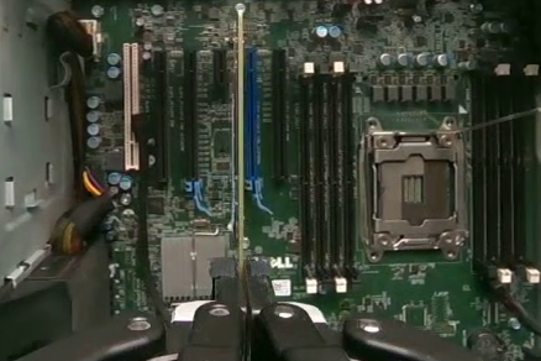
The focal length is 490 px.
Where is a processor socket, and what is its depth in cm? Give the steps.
Position in the image: (411, 171)
Edges: (413, 133), (415, 249)
Span in the image = √((415 − 413)² + (249 − 133)²) = 116 px
Actual span ≈ 8.2 cm
Distance = focal length × actual span / span in the image = 490 × 8.2 / 116 = 34.6 cm
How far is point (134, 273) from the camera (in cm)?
34.1
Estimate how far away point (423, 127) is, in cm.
34.6
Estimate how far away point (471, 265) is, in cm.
34.7
